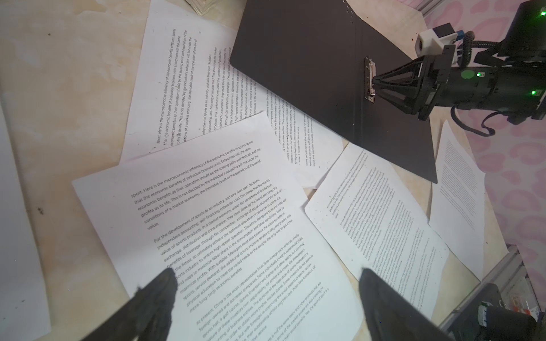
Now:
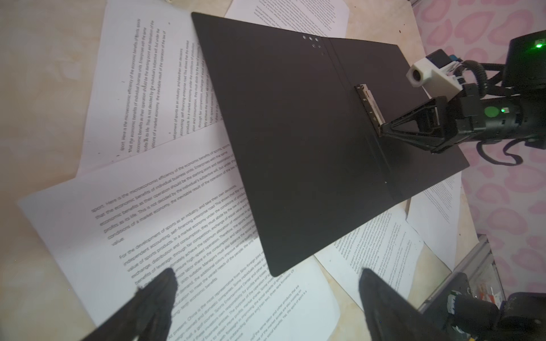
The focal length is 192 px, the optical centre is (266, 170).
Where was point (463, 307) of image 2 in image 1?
[495, 319]
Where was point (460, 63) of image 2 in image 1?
moved
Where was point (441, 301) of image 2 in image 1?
[471, 312]
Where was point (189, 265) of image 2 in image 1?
[216, 253]
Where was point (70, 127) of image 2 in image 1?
[115, 121]
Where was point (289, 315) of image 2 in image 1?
[312, 312]
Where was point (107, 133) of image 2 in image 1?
[146, 127]
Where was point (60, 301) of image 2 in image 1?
[101, 278]
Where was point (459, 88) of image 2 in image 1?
moved
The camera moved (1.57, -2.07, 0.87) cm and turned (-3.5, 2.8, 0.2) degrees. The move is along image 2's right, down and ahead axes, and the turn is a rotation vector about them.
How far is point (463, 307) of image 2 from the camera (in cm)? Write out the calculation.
In image 1: (495, 319)
Lens distortion: small, but non-square pixels can throw off triangulation
Depth by eye ≈ 36.9 cm
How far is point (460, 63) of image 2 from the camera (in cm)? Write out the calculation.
In image 1: it moved, so can't triangulate
Depth by eye ≈ 29.1 cm
